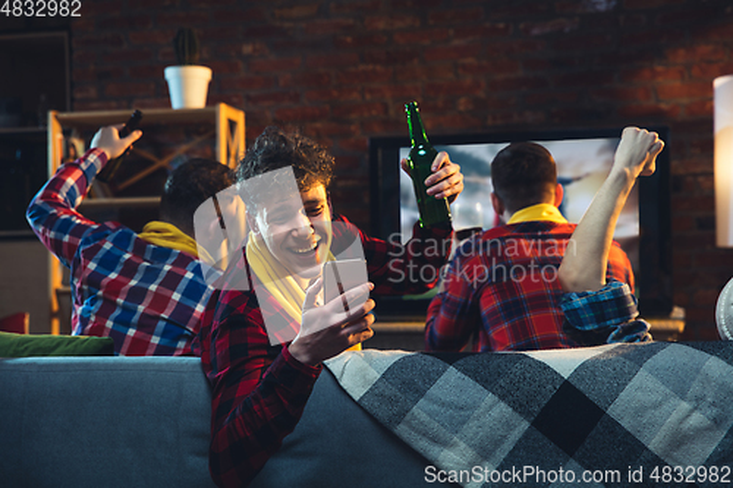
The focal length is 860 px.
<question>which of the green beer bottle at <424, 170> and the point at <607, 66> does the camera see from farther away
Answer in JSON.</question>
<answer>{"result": "point at <607, 66>"}</answer>
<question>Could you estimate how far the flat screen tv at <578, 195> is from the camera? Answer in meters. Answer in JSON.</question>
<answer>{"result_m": 3.113}</answer>
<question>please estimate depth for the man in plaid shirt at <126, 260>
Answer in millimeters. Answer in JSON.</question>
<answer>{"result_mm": 2092}</answer>
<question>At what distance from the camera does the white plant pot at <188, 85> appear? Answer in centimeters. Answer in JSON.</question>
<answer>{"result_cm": 322.3}</answer>
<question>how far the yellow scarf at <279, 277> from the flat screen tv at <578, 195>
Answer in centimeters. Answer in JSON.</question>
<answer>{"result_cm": 177.4}</answer>
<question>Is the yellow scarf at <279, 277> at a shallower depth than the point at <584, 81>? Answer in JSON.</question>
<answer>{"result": true}</answer>
